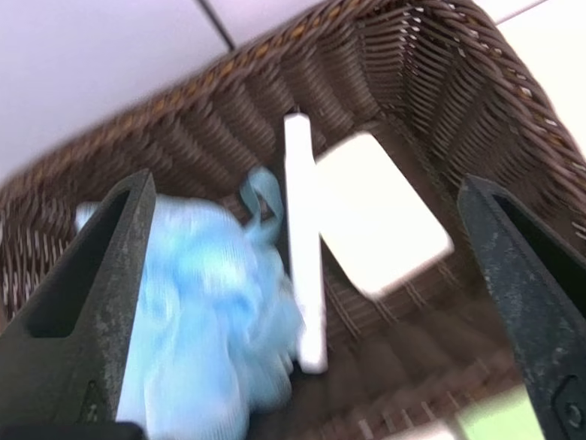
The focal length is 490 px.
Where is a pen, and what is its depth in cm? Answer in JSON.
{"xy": [304, 244], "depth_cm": 28.7}
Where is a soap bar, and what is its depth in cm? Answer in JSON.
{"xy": [378, 215], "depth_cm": 27.9}
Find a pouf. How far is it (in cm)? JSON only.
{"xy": [209, 323], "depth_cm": 21.9}
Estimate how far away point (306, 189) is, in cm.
29.4
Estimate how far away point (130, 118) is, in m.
0.264
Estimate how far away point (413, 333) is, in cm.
26.2
